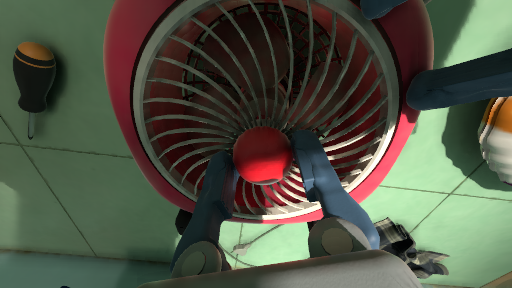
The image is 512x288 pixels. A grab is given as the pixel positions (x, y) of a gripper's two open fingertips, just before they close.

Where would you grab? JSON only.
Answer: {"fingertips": [[8, 55], [79, 85]]}

